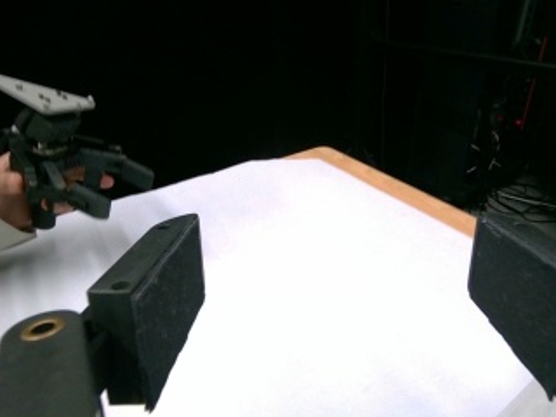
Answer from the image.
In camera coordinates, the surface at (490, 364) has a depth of 317 mm.
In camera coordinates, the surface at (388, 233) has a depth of 490 mm.
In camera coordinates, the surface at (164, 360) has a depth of 77 mm.
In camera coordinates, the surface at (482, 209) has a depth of 1746 mm.
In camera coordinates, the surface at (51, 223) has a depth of 447 mm.
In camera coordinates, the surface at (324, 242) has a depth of 484 mm.
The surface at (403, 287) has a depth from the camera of 404 mm.
